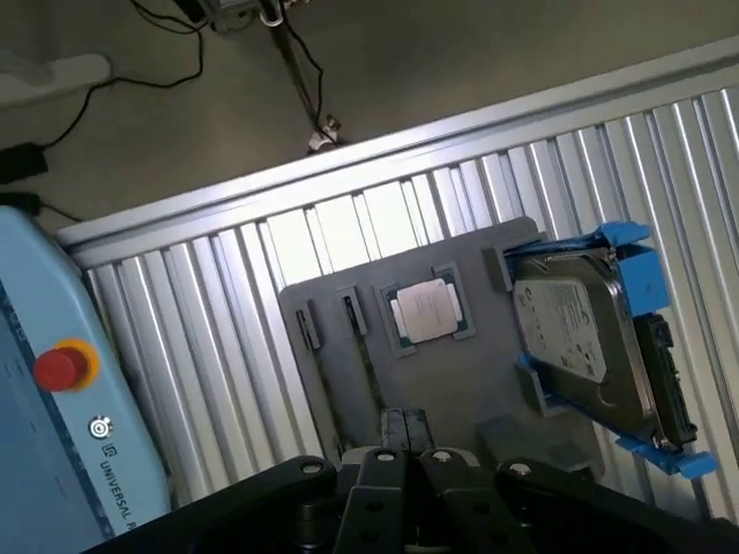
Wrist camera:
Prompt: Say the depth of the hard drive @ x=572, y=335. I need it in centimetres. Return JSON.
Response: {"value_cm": 26.1}

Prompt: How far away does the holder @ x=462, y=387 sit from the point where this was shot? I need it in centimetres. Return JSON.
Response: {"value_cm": 35.3}

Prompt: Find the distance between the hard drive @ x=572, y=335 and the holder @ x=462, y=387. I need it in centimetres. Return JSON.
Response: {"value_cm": 11.4}

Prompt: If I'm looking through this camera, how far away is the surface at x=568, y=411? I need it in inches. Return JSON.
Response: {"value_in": 13.9}

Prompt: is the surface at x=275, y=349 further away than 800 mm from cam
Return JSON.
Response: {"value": false}

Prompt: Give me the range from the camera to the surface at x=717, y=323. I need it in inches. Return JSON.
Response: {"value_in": 14.2}

